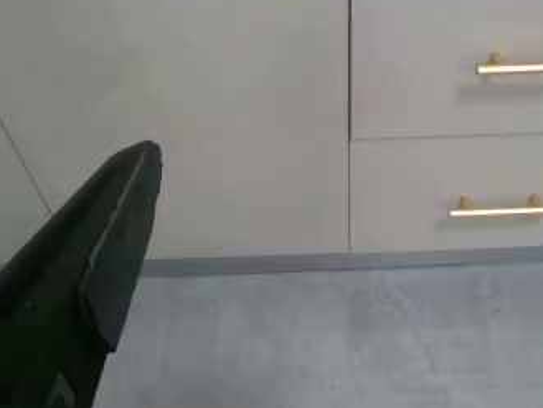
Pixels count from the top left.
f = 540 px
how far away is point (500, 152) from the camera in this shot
Estimated at 72.4 cm.
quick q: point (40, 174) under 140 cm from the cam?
Yes.
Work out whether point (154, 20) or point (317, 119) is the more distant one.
It would be point (317, 119).
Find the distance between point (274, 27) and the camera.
I'd say 58.0 cm.
